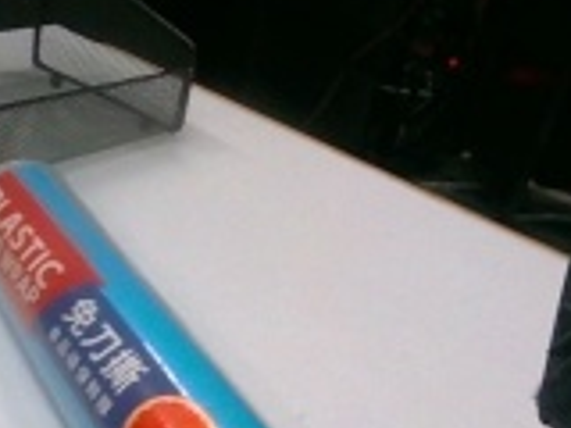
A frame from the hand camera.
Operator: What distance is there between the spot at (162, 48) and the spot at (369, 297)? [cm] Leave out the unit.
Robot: 24.4
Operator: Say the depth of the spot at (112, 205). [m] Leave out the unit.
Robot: 0.481
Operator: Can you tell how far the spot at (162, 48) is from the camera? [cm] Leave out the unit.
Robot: 56.6
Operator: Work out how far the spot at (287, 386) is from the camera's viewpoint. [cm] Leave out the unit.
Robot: 36.6
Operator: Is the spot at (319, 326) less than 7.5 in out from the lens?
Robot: no
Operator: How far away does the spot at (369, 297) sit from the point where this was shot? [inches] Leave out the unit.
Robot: 17.9
